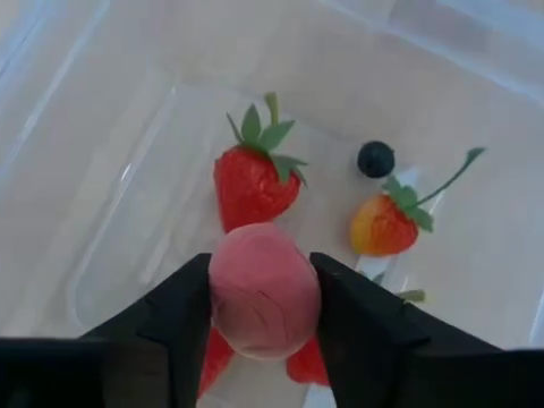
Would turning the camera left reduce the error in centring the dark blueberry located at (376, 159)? no
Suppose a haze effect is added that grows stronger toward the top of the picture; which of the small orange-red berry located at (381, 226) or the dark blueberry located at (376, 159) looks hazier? the dark blueberry
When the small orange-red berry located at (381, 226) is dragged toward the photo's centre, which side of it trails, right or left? right
